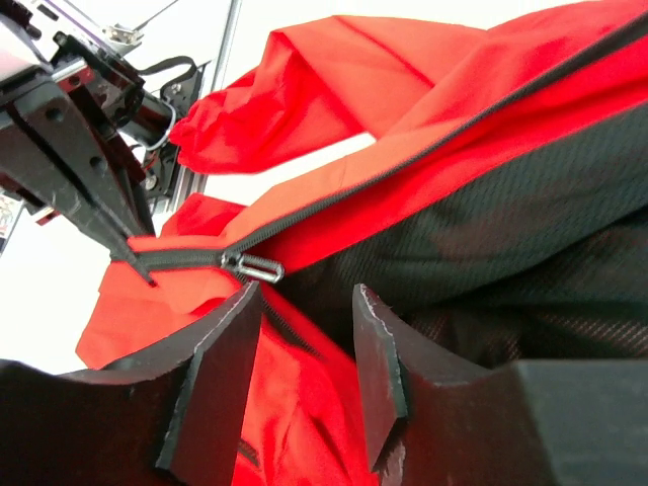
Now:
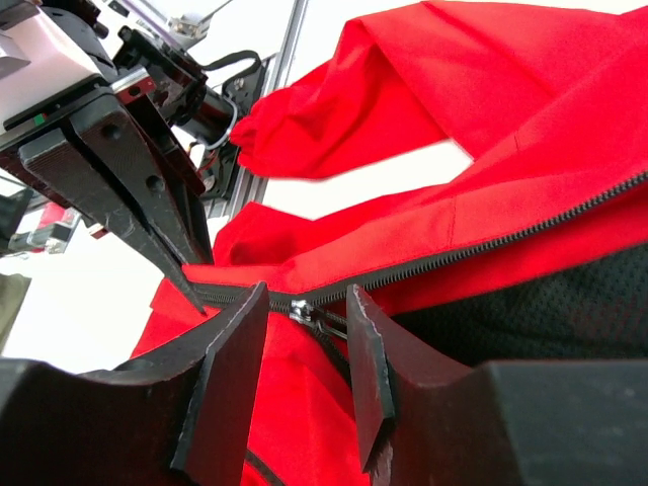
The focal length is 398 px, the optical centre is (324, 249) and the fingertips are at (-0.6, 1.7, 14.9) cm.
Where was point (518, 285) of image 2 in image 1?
[402, 222]
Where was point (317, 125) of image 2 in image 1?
[250, 123]
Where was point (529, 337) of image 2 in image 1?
[413, 260]
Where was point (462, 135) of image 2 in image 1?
[372, 125]
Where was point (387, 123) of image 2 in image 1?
[311, 120]
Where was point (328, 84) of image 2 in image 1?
[258, 86]
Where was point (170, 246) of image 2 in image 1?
[116, 221]
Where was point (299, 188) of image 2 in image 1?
[236, 180]
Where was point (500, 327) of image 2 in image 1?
[393, 256]
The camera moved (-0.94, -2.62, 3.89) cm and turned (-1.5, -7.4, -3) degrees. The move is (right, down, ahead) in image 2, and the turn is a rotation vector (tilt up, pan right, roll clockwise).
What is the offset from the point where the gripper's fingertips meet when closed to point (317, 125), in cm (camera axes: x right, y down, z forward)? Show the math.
Same point in image 1: (250, 123)
Lens distortion: small
Without the rotation = (250, 123) rotated by (1.5, 7.4, 3) degrees = (309, 111)
Disparity in y = 111 - 125 = -14 px
Pixels from centre = 111 - 249 = -138 px
Depth = (focal length × move down - pixels from centre × move ahead) / disparity = (398 × (-2.62) - (-138) × 3.89) / (-14) = (-1042.76 - (-536.82)) / (-14) = -505.94 / (-14) = 36.1 cm
Right of the camera = (x - centre x) × depth / focal length = (317 - 324) × 36.1 / 398 = -0.6 cm
Down from the camera = (y - centre y) × depth / focal length = (125 - 249) × 36.1 / 398 = -11.2 cm
Offset = (right, down, depth) - fingertips = (-0.6, -11.2, 36.1) - (-0.6, 1.7, 14.9) = (0.0, -12.9, 21.2) cm
Between the fingers? no
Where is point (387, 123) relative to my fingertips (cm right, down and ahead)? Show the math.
Same point in image 1: (311, 120)
Lens distortion: small
Without the rotation = (311, 120) rotated by (1.5, 7.4, 3) degrees = (370, 109)
Disparity in x = 370 - 387 = -17 px
Pixels from centre = 370 - 324 = 46 px
Depth = (focal length × move right - pixels from centre × move ahead) / disparity = (398 × (-0.94) - 46 × 3.89) / (-17) = (-374.12 - 178.94) / (-17) = -553.06 / (-17) = 32.5 cm
Right of the camera = (x - centre x) × depth / focal length = (387 - 324) × 32.5 / 398 = 5.1 cm
Down from the camera = (y - centre y) × depth / focal length = (123 - 249) × 32.5 / 398 = -10.3 cm
Offset = (right, down, depth) - fingertips = (5.1, -10.3, 32.5) - (-0.6, 1.7, 14.9) = (5.7, -12.0, 17.6) cm
Between the fingers? no
